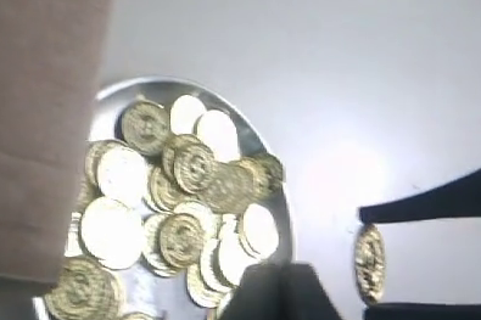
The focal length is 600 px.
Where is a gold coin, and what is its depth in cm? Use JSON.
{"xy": [146, 130], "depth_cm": 36.5}
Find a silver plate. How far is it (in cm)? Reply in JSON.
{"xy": [160, 297], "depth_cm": 35.6}
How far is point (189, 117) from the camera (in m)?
0.393
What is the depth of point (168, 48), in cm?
40.7
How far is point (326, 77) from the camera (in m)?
0.548
